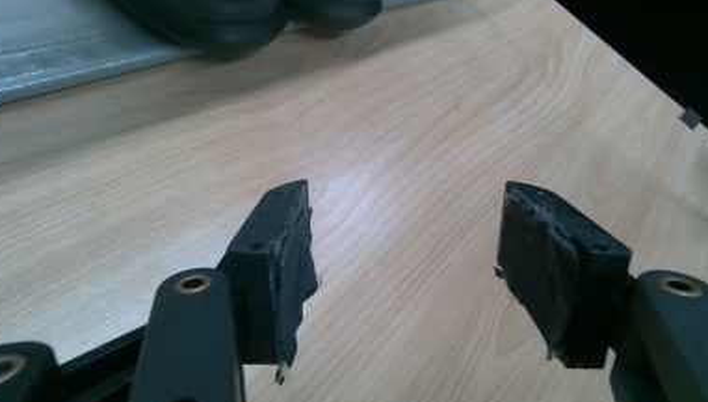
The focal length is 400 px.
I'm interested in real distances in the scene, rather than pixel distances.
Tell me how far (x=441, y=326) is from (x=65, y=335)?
16.4 cm

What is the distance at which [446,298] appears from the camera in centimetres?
21.9

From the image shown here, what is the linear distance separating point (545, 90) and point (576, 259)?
0.368 meters

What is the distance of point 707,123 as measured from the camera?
1.632ft

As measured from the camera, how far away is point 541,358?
21.9 centimetres

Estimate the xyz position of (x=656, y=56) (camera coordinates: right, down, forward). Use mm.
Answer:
(397, -189, 515)

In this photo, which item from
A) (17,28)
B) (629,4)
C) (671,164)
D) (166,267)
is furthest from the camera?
(629,4)

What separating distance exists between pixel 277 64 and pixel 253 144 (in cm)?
7.3

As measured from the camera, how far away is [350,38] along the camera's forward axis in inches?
12.55

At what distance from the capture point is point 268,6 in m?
0.244

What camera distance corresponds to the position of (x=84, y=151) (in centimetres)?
19.4

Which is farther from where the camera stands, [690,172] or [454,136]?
[690,172]

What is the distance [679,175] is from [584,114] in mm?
118

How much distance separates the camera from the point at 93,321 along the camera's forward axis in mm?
158

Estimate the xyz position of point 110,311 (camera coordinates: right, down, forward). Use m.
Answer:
(-0.096, 0.044, 0.161)

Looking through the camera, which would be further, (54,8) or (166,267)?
(54,8)

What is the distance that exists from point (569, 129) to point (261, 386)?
34.0 centimetres

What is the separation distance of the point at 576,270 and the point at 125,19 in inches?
10.49

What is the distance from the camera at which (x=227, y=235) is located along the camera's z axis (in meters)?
0.195

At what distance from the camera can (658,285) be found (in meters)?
0.065

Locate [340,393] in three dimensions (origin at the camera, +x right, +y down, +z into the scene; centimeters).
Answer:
(-0.6, 8.4, 17.4)

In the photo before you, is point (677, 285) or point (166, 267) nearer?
point (677, 285)

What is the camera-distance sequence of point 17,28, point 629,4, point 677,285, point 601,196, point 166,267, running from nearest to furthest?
point 677,285
point 166,267
point 17,28
point 601,196
point 629,4
